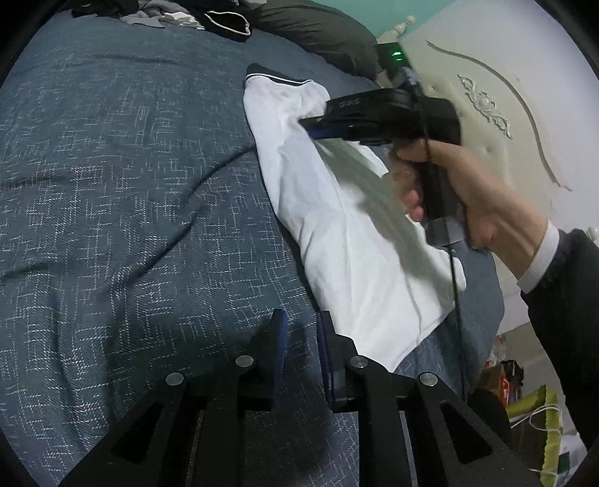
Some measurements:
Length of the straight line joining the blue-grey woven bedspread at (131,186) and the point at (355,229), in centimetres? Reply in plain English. The distance of the blue-grey woven bedspread at (131,186) from the point at (355,229) is about 19.8 cm.
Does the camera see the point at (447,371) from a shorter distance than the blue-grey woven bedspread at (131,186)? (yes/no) No.
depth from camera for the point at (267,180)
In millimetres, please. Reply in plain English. The z-distance from the camera to the point at (267,180) is 198 mm.
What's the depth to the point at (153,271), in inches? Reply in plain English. The z-distance from the camera to the point at (153,271) is 4.4 in.
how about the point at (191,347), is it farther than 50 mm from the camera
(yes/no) Yes.
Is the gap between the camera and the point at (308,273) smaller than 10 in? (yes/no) Yes.
